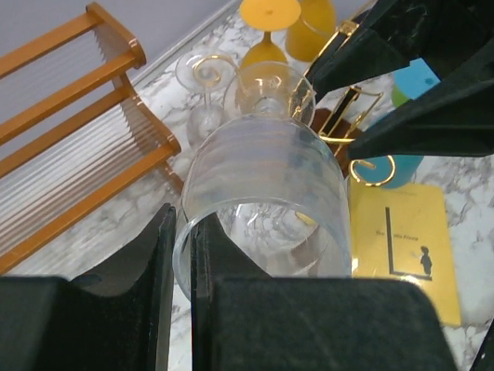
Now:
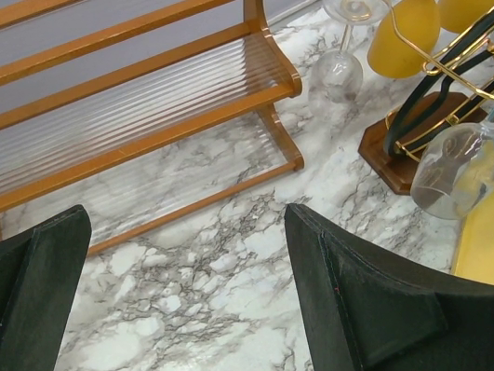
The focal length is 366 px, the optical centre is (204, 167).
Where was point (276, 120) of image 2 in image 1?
[170, 172]
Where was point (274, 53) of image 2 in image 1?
[149, 118]
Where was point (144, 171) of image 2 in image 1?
[53, 251]
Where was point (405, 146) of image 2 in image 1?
hidden
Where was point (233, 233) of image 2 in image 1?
hidden
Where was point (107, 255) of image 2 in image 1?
hidden
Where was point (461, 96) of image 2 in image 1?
[326, 111]
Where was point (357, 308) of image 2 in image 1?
on the gripper
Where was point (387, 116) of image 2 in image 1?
hidden
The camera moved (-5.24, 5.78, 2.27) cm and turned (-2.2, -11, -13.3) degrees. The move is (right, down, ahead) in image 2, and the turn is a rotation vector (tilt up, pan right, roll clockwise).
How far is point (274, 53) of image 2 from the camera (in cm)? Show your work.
Same point in image 1: (149, 118)
Lens distortion: small
Without the rotation = (149, 118) rotated by (2.2, 11, 13.3) degrees = (233, 101)
Disparity in y = 101 - 53 = 48 px
Pixels from centre = 101 - 167 = -66 px
Depth = (focal length * move down - pixels from centre * move ahead) / disparity = (366 * 5.78 - (-66) * 2.27) / 48 = (2115.48 - (-149.82)) / 48 = 2265.3 / 48 = 47.2 cm
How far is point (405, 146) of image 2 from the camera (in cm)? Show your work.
Same point in image 1: hidden, so can't triangulate
Depth ~ 54.3 cm
